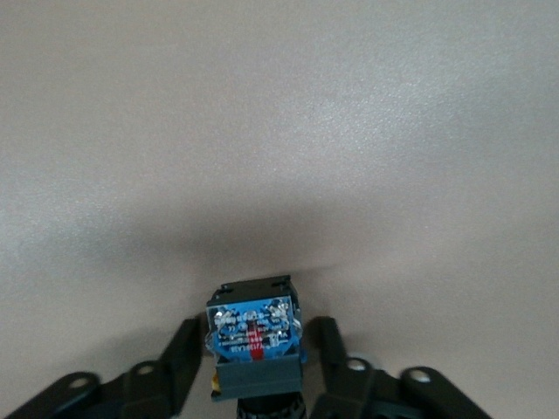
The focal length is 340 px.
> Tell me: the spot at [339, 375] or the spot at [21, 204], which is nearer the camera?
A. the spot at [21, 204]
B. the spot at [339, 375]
B. the spot at [339, 375]
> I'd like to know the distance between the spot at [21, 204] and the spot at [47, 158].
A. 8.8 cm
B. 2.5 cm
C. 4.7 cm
B. 2.5 cm
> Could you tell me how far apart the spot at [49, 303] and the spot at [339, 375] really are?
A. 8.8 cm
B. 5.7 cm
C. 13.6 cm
C. 13.6 cm
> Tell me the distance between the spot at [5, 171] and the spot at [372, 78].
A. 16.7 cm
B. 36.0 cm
A. 16.7 cm
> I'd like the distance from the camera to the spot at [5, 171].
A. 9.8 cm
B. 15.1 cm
B. 15.1 cm
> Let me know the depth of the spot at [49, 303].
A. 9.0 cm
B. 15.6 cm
B. 15.6 cm
